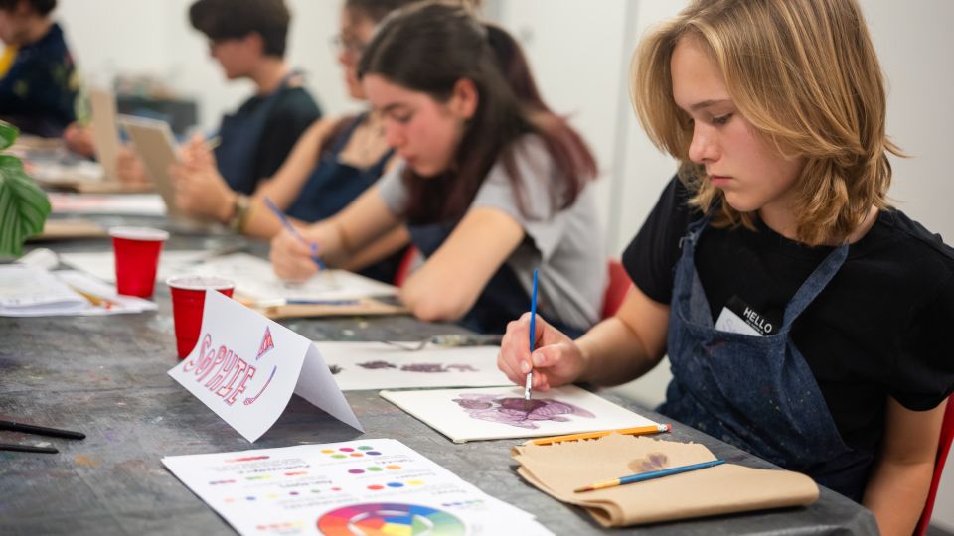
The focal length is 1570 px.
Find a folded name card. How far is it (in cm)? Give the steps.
Pixel: (254, 368)
Edge pixels: (199, 342), (360, 424)
Apparent span = √((360 − 199)² + (424 − 342)²) = 181 px
Physical span ≈ 15.8 cm
Depth = focal length × physical span / apparent span = 1570 × 15.8 / 181 = 137.0 cm
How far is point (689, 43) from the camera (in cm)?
148.0
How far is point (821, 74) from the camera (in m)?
1.42
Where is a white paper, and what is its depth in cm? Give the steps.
Pixel: (512, 413)
Edge pixels: (381, 395), (655, 423)
Apparent span = √((655 − 381)² + (423 − 395)²) = 275 px
Physical span ≈ 24.9 cm
Depth = focal length × physical span / apparent span = 1570 × 24.9 / 275 = 142.2 cm
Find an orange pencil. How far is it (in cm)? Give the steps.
Pixel: (605, 433)
Edge pixels: (528, 442), (672, 427)
Apparent span = √((672 − 528)² + (442 − 427)²) = 145 px
Physical span ≈ 12.8 cm
Depth = focal length × physical span / apparent span = 1570 × 12.8 / 145 = 138.6 cm
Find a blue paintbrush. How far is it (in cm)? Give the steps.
Pixel: (531, 343)
Edge pixels: (527, 409), (536, 270)
Apparent span = √((536 − 527)² + (409 − 270)²) = 139 px
Physical span ≈ 13.2 cm
Depth = focal length × physical span / apparent span = 1570 × 13.2 / 139 = 149.1 cm
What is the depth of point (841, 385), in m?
1.48
